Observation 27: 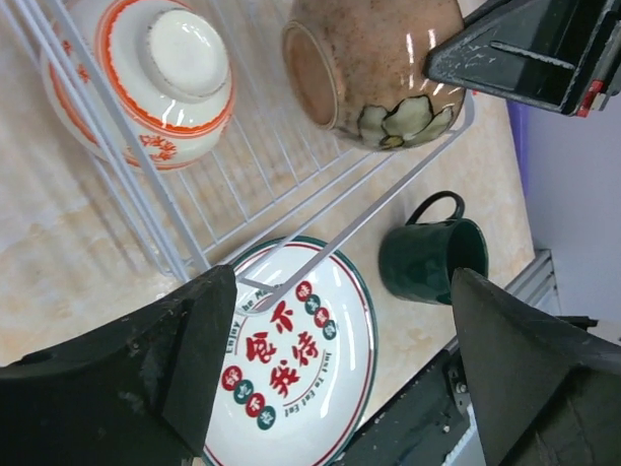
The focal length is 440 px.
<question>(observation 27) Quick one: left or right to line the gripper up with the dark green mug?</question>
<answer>right</answer>
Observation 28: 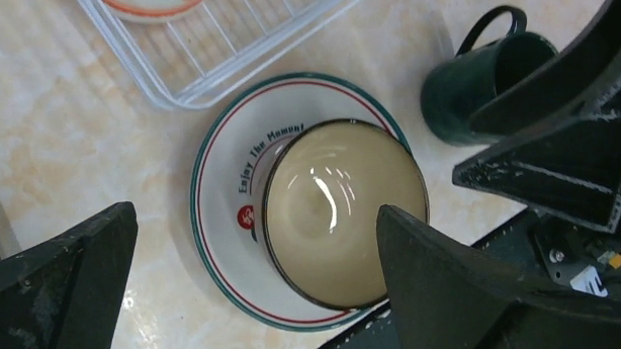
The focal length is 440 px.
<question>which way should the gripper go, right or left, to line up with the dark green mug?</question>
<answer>right</answer>
